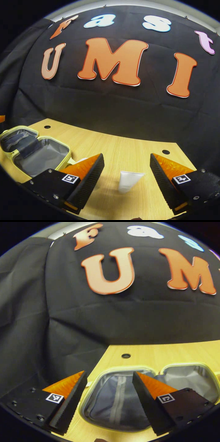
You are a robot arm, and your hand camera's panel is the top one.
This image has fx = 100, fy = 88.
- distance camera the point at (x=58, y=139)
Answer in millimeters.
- ~525 millimeters
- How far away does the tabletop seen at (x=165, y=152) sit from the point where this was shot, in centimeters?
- ~48 centimeters
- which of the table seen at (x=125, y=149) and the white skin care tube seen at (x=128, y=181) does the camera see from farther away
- the table
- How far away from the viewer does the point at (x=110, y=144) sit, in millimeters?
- ~553 millimeters
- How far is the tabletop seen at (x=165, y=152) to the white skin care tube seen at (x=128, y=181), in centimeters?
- ~43 centimeters
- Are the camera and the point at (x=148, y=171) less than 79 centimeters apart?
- yes
